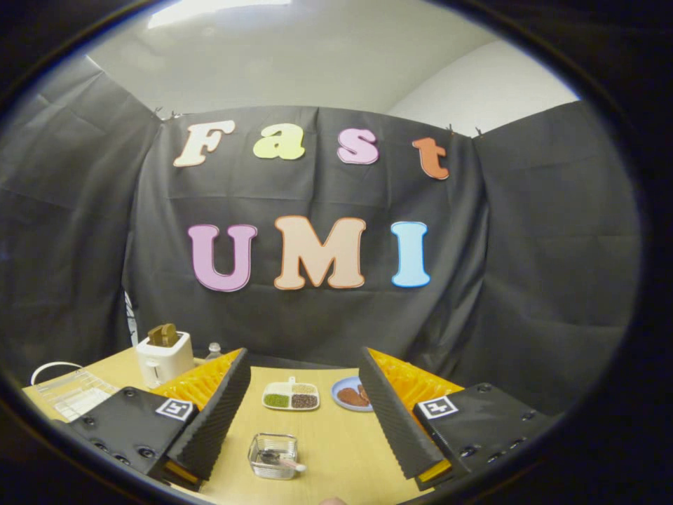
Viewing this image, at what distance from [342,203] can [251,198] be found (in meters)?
0.37

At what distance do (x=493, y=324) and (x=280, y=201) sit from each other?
1.10 metres

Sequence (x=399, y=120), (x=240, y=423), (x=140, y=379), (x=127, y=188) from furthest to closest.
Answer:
(x=399, y=120)
(x=127, y=188)
(x=140, y=379)
(x=240, y=423)

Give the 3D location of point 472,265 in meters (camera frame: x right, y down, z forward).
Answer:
(0.601, 0.057, 0.880)

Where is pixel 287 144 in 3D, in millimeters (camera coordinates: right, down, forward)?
(-208, -568, 928)

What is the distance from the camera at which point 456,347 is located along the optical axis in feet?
2.81

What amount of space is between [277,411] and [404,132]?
1374 millimetres

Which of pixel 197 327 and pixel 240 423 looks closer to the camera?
pixel 240 423

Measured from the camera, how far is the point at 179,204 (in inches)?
32.40

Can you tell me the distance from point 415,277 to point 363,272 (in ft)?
0.70

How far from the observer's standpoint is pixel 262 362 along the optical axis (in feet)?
2.57

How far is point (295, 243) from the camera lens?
86.0cm

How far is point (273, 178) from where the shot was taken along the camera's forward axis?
891mm

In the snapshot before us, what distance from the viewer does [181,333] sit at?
55.7 centimetres

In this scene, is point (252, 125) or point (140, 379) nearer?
point (140, 379)

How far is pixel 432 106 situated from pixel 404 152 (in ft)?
3.06

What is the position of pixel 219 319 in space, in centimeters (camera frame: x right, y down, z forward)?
(-46.1, 30.4, 79.0)

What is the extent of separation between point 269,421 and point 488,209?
1.24 metres

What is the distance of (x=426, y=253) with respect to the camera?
89.7 centimetres

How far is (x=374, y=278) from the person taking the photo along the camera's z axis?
86.7 cm

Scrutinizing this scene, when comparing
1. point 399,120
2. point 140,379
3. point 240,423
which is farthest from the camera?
point 399,120

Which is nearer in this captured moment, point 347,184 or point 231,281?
point 231,281

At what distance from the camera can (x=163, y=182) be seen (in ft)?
2.63
